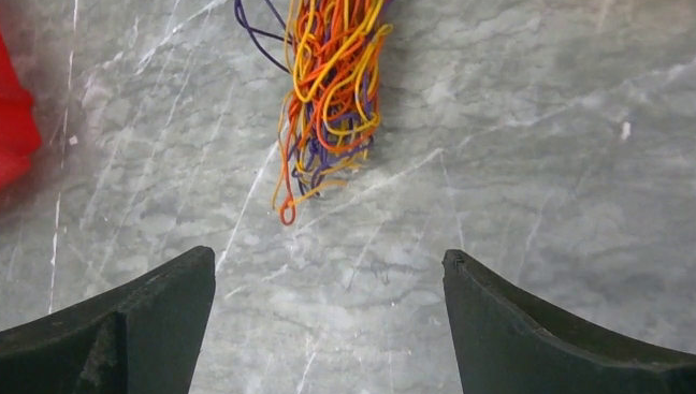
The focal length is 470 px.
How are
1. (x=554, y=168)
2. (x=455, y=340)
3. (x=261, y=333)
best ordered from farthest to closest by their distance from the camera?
1. (x=261, y=333)
2. (x=554, y=168)
3. (x=455, y=340)

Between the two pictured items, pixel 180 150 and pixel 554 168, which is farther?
pixel 180 150

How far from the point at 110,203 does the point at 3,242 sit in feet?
0.340

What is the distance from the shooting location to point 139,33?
29.8cm

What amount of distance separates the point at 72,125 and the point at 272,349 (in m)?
0.205

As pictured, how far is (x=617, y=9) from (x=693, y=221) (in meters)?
0.101

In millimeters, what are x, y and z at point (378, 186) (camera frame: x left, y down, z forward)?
(-16, -6, 247)

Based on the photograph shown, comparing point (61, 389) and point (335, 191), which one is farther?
point (335, 191)

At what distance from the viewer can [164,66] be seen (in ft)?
0.954

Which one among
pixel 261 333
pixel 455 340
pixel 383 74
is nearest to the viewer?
pixel 455 340

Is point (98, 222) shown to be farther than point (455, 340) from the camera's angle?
Yes

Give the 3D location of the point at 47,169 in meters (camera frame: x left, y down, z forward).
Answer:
(0.210, -0.019, 0.321)

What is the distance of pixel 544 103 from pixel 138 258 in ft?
0.832

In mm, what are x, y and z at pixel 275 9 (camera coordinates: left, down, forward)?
(42, -108, 268)

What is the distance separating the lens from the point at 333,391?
25.3 centimetres

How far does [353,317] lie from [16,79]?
293 millimetres

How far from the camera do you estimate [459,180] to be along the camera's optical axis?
23.4cm

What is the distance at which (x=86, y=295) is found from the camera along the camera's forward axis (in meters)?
0.309

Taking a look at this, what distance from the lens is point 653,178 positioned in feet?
0.682

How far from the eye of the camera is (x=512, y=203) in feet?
0.742

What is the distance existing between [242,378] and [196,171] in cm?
12.6

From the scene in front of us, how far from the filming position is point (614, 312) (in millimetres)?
212

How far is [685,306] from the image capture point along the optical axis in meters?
0.203
